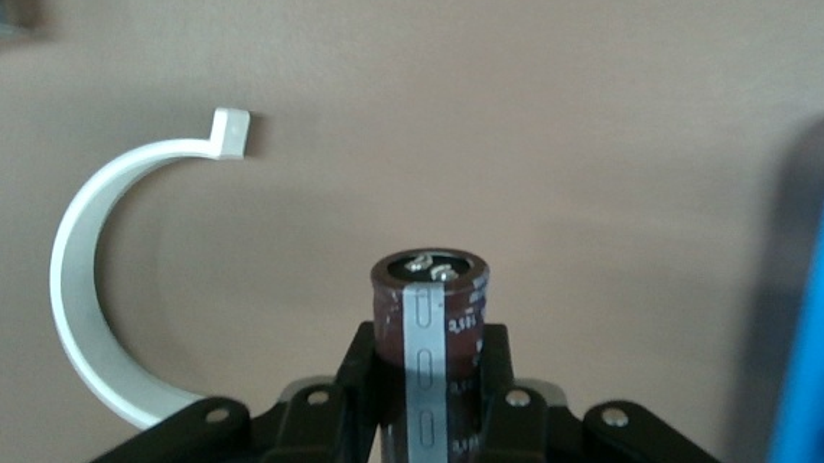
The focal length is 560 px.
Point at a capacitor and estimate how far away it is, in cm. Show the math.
Location: (427, 290)
Edge pixels: (383, 375), (478, 375)
Size in the image = 478 - 383 = 95 px
Real size: about 2.3 cm
Distance from the camera = focal length * real size / size in the image = 560 * 2.3 / 95 = 13.6 cm
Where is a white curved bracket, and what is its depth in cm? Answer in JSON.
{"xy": [133, 394], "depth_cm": 31.3}
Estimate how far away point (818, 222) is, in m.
0.296
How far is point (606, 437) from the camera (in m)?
0.104
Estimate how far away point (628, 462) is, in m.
0.098
